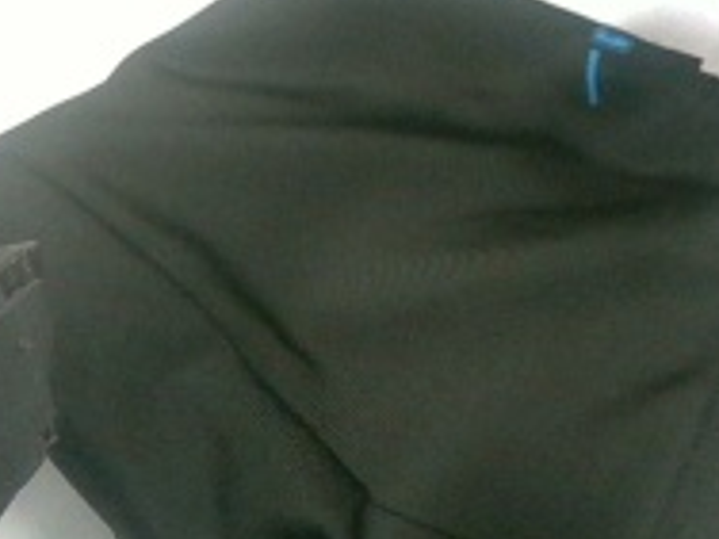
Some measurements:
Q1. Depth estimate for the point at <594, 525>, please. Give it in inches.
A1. About 6.6 in

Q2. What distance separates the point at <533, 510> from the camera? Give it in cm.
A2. About 16.7 cm

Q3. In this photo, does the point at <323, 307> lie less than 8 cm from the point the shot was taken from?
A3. No

